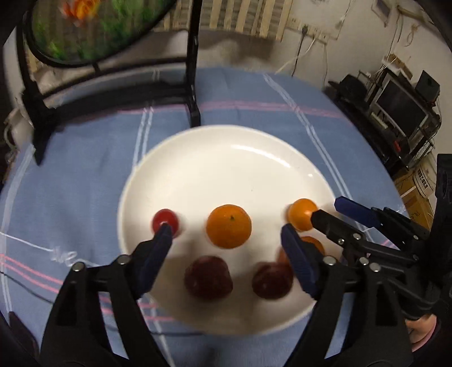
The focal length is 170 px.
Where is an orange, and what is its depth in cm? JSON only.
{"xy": [229, 225], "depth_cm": 15.1}
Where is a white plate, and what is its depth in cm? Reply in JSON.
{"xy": [226, 157], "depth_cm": 23.3}
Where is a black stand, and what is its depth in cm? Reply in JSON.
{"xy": [192, 84], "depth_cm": 26.3}
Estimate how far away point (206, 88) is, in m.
0.35
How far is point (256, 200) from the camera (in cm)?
20.9
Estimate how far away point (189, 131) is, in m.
0.22
